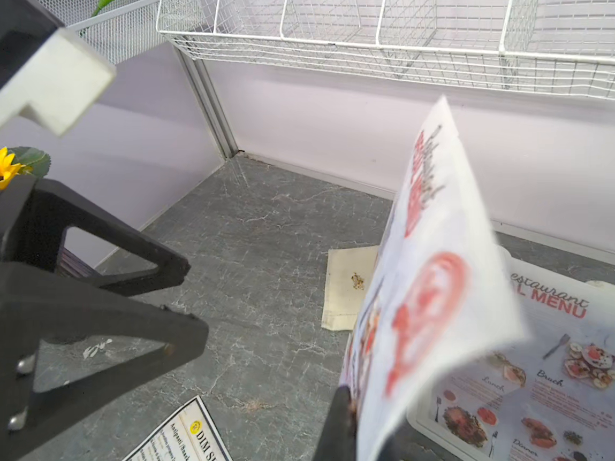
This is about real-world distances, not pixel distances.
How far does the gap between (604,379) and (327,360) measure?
0.29 m

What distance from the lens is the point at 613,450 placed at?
236 millimetres

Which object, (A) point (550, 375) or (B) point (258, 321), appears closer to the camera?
(A) point (550, 375)

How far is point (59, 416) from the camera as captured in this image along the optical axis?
0.14 metres

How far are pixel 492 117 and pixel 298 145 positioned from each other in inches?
15.08

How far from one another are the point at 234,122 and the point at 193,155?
11.2 centimetres

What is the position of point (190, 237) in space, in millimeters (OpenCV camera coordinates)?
(-205, 8, 680)

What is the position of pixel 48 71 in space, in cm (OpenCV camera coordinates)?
(-8.1, -4.7, 12.1)

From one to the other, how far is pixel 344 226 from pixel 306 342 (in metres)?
0.20

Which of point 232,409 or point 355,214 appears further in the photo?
point 355,214

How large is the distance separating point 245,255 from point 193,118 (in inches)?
13.78

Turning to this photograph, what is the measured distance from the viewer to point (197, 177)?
33.14 inches

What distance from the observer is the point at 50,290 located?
0.435ft

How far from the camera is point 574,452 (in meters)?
0.26

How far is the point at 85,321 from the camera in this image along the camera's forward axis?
0.14 meters

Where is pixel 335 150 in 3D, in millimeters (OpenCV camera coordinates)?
(56, -140, 656)

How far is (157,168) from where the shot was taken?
2.519 ft

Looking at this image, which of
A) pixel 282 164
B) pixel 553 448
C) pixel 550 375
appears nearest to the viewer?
pixel 550 375

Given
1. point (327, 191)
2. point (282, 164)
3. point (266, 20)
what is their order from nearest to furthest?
1. point (266, 20)
2. point (327, 191)
3. point (282, 164)

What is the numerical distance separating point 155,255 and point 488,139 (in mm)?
433

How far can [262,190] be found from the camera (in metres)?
0.72

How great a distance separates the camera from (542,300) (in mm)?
229

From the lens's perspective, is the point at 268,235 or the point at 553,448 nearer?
the point at 553,448
